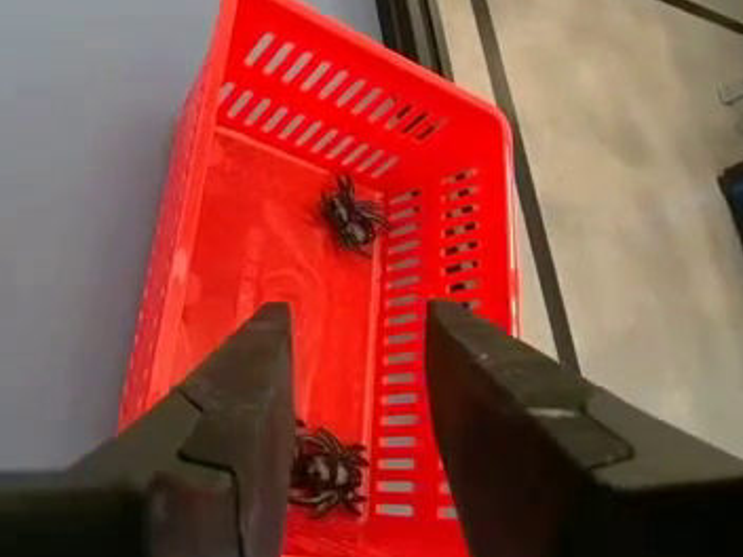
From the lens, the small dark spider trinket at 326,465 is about 21.5 centimeters away.
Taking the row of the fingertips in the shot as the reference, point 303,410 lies below it.
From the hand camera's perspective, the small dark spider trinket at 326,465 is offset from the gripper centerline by 9.1 centimeters down.
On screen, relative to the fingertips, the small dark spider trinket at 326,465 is lower.
